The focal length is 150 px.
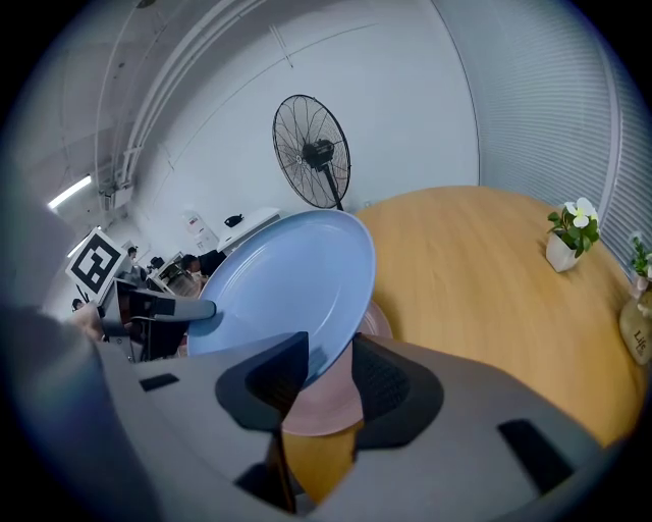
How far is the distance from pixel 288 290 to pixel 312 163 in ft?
3.442

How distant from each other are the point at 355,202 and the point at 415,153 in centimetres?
78.5

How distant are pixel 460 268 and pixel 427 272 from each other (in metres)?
0.072

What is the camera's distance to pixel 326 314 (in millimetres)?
132

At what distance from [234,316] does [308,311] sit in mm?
97

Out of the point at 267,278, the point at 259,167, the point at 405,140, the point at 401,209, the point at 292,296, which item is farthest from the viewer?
the point at 259,167

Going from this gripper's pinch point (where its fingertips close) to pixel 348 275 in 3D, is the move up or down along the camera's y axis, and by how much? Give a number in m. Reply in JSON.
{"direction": "up", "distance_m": 0.038}

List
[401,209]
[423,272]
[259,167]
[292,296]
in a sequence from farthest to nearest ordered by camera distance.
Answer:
1. [259,167]
2. [401,209]
3. [423,272]
4. [292,296]

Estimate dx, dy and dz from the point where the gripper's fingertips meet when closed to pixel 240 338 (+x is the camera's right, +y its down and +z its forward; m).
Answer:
(-0.089, 0.034, 0.037)

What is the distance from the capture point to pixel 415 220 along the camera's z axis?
43.8 centimetres

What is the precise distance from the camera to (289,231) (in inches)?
8.40

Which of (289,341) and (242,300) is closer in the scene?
(289,341)

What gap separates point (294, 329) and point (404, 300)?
21.0 centimetres

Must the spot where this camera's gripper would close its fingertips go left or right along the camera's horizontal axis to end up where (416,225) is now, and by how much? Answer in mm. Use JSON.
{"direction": "right", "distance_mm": 265}

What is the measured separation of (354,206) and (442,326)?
65.17 inches

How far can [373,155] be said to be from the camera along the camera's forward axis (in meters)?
1.270

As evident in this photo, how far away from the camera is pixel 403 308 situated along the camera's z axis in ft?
0.814

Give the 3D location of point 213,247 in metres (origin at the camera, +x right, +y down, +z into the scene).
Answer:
(-2.165, -0.217, 2.480)

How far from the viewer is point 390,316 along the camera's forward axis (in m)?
0.247

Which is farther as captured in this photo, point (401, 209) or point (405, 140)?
point (405, 140)

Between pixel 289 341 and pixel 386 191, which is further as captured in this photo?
pixel 386 191

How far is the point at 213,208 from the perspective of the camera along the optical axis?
6.927 feet

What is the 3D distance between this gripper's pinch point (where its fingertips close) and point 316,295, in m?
0.043

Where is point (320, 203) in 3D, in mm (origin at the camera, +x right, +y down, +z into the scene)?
(-68, -418, 1121)

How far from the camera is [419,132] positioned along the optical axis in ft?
3.255

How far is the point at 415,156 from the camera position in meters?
1.146

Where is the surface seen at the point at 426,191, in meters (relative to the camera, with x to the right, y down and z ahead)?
(0.422, -0.295, 0.577)
